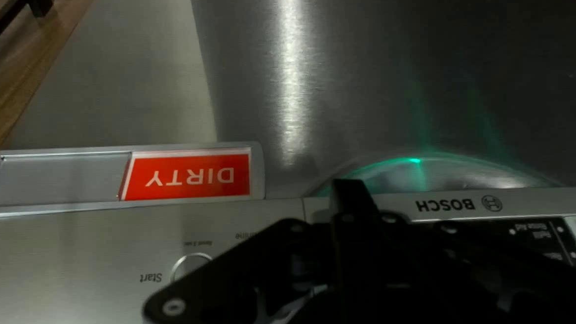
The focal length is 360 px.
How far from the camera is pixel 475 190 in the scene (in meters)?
0.223

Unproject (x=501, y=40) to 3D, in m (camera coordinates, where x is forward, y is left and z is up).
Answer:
(0.387, -0.224, 0.127)

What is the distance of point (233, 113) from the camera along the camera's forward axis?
0.282m

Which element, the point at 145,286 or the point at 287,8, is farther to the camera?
the point at 287,8

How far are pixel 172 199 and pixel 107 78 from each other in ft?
0.509

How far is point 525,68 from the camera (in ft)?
1.146

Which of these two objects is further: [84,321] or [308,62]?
[308,62]

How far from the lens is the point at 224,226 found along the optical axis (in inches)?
7.93

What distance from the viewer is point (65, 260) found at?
0.613 ft

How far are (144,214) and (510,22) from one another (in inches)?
17.29

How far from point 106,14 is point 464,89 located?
36.5cm

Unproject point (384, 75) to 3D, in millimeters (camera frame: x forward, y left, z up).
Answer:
(330, -87, 78)

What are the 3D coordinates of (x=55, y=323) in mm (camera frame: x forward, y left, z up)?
(166, 109, -75)

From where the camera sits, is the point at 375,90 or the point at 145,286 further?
the point at 375,90

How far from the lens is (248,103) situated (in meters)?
0.292

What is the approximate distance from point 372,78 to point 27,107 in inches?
11.09

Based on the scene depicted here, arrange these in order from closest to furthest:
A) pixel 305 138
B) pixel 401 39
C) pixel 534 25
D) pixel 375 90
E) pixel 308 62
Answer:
1. pixel 305 138
2. pixel 375 90
3. pixel 308 62
4. pixel 401 39
5. pixel 534 25

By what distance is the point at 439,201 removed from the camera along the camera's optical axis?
215mm

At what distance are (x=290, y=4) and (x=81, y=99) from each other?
0.256 metres

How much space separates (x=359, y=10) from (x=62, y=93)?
0.319 m

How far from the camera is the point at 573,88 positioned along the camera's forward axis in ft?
1.084

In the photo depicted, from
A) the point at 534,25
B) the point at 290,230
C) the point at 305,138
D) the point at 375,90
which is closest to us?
the point at 290,230

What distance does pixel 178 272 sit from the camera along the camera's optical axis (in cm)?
18.4
